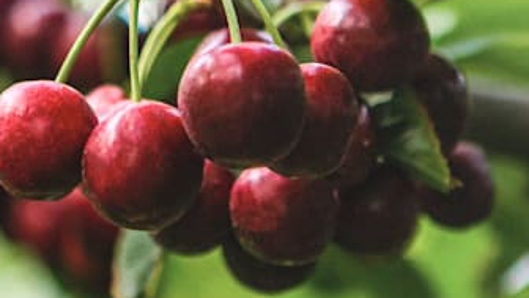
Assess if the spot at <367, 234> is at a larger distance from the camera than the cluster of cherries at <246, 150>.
Yes.
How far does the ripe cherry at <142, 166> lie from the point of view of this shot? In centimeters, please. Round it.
37
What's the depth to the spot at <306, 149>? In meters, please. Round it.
0.37
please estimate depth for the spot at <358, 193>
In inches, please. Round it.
16
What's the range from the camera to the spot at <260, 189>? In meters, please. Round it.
0.39
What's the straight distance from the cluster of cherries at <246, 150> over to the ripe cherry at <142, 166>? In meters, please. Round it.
0.02
